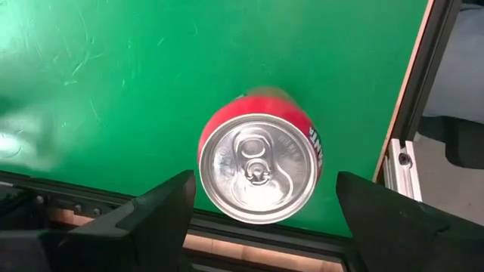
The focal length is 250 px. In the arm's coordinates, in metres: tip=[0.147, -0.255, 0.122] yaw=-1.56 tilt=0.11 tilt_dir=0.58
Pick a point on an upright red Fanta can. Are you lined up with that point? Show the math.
Upright red Fanta can: at (260, 168)
Where the gripper would land: (266, 177)
Error right in the image ≈ -0.003 m
Error up in the image ≈ 0.005 m
Image right, in the arm's axes = (cos(yaw), sin(yaw)) = (cos(-1.56), sin(-1.56)) = (0.011, -1.000)
Image up, in the arm's axes = (-sin(yaw), cos(yaw)) = (1.000, 0.011)
Move = error right × image right + error up × image up = -0.003 × (0.011, -1.000) + 0.005 × (1.000, 0.011) = (0.005, 0.003) m
Goal = tip + move = (0.147, -0.255) + (0.005, 0.003) = (0.152, -0.252) m
Distance to move = √(0.005² + 0.003²) = 0.006 m
Lined up (within 0.02 m)? 0.006 < 0.02, so yes
